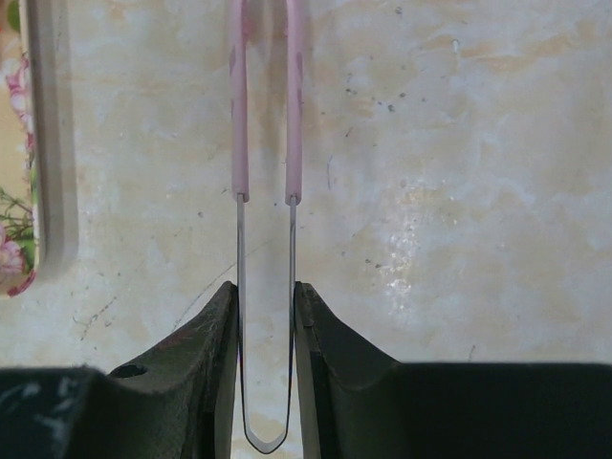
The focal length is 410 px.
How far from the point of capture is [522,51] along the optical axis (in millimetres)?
193

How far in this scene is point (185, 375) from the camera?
2.66 inches

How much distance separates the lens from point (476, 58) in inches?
7.62

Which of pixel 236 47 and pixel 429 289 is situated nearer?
pixel 236 47

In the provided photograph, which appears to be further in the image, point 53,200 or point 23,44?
point 53,200

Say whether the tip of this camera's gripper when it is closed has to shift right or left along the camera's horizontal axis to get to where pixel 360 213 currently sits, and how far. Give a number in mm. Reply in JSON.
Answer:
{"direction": "right", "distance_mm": 39}

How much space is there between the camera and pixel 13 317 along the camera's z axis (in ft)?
0.693

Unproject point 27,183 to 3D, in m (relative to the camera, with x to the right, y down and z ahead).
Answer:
(-0.140, -0.023, 0.198)

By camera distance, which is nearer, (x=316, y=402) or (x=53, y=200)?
(x=316, y=402)

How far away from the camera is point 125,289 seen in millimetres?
209

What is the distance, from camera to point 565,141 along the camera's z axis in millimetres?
200

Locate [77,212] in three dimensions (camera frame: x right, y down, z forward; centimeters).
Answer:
(-11.6, -0.9, 20.3)

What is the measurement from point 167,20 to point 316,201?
0.110 meters

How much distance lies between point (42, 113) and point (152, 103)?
5.6 centimetres

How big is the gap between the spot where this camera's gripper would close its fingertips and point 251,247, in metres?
0.061

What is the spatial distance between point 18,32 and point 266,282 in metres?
0.168

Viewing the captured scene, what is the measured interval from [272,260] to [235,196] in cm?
3.7

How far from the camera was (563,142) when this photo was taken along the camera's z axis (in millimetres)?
200

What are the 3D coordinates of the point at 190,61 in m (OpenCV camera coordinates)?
(-0.055, -0.079, 0.192)

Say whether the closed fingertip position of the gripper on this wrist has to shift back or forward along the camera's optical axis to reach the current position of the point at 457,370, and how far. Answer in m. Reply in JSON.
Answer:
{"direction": "back", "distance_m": 0.113}

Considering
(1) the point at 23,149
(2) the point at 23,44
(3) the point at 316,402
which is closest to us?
(3) the point at 316,402

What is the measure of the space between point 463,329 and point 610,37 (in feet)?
0.491

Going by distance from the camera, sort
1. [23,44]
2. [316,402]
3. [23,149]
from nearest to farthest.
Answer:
1. [316,402]
2. [23,44]
3. [23,149]

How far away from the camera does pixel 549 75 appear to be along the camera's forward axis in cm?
19.5

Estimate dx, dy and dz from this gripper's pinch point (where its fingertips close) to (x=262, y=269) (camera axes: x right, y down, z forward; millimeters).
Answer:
(-9, -1, 59)

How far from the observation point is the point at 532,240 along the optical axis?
0.206 metres

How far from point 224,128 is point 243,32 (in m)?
0.044
